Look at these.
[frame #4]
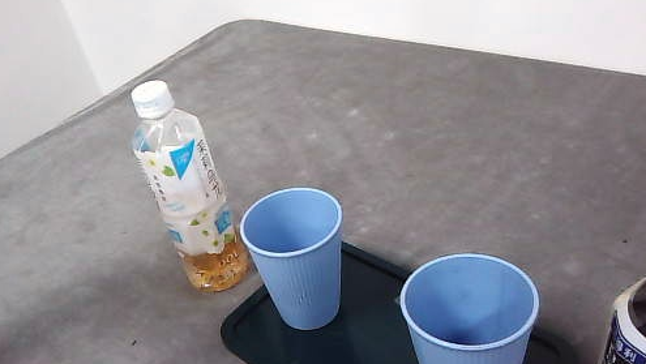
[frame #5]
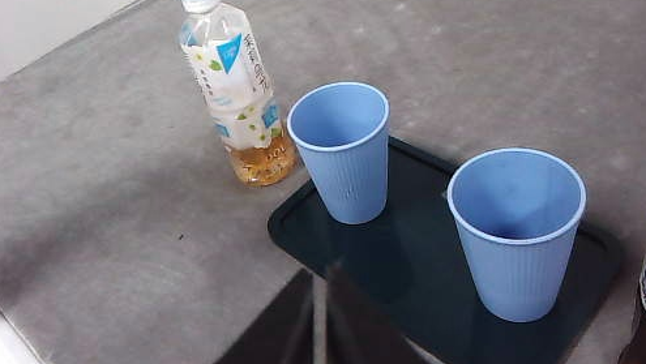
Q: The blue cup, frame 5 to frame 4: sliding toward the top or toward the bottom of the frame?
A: Toward the bottom
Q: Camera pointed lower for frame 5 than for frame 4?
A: Yes
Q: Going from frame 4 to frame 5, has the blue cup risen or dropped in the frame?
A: Risen
